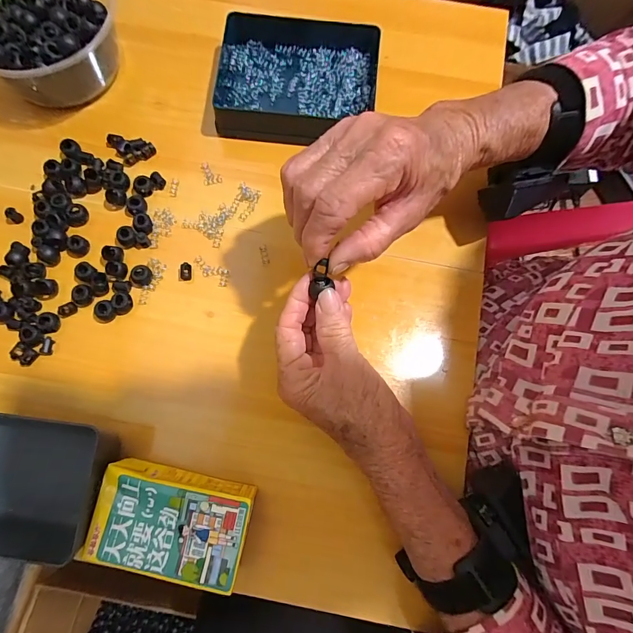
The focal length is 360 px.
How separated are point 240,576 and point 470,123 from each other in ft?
1.164

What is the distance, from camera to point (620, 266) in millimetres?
245

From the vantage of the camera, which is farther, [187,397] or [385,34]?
[385,34]

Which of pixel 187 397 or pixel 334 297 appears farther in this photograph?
pixel 187 397

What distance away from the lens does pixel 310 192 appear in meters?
0.217

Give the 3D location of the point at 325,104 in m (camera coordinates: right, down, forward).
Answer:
(0.006, -0.202, 0.373)

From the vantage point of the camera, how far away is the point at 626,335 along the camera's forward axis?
22.0 cm

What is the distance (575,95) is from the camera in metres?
0.274

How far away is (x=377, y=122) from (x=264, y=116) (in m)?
0.166

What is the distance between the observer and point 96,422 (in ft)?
0.914

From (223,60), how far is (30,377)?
35.2 cm

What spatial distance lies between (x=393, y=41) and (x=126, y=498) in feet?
1.626

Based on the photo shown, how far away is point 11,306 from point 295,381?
0.260 metres

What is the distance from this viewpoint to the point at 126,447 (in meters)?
0.274

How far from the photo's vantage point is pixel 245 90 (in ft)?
1.220

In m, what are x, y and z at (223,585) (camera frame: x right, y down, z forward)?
(-0.062, 0.179, 0.217)

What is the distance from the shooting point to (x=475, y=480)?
259 mm

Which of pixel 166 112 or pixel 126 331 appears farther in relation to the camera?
pixel 166 112

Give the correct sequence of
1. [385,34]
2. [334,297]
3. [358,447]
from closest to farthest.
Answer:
[358,447] → [334,297] → [385,34]

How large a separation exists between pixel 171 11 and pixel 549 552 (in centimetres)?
58.1

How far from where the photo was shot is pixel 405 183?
0.727 ft

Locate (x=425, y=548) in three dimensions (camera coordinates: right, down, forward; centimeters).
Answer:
(6.6, 14.4, 21.4)

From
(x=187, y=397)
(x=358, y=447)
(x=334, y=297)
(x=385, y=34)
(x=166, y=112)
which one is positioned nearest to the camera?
(x=358, y=447)
